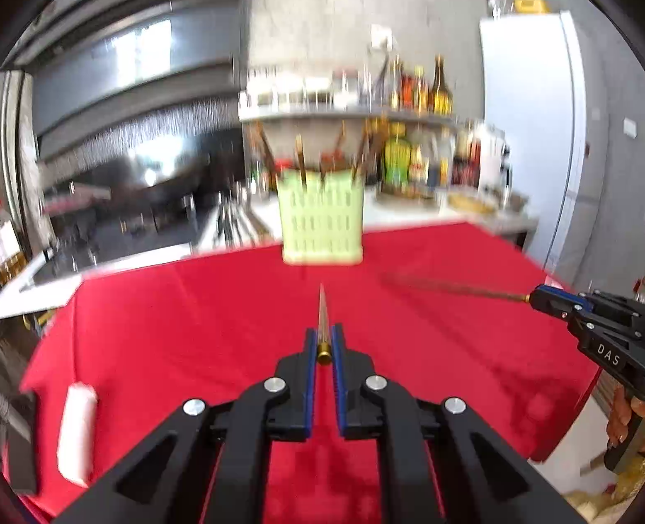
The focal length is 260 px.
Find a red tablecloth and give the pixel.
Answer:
[196, 326]

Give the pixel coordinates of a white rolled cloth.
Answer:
(74, 433)

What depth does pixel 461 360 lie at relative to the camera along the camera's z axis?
9.42 inches

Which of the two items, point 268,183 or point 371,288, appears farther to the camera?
point 268,183

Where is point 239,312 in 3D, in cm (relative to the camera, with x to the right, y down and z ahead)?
(-11.0, 6.7, 32.2)

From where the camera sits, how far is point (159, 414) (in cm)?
18.1

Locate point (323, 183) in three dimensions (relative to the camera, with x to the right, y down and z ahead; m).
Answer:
(0.002, -0.120, 0.379)

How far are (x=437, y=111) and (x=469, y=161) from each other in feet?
0.729

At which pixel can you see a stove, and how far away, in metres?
[148, 193], 0.468 metres

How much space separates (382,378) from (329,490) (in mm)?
146

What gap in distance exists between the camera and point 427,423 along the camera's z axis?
0.205ft

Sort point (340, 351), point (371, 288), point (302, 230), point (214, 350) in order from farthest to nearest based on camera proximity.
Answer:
point (302, 230)
point (371, 288)
point (214, 350)
point (340, 351)

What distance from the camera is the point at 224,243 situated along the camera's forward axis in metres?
0.515

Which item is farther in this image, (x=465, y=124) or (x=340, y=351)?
(x=465, y=124)

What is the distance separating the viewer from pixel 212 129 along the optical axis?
2.363 feet

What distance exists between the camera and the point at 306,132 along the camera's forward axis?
81.5 centimetres

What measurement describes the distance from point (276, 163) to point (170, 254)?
47.9cm

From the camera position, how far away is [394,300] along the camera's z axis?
339 mm

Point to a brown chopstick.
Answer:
(321, 310)

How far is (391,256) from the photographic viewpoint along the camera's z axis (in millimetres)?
447

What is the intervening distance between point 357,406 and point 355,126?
0.953 metres

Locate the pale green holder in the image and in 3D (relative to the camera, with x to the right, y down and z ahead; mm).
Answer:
(321, 226), at (-1, -58, 413)
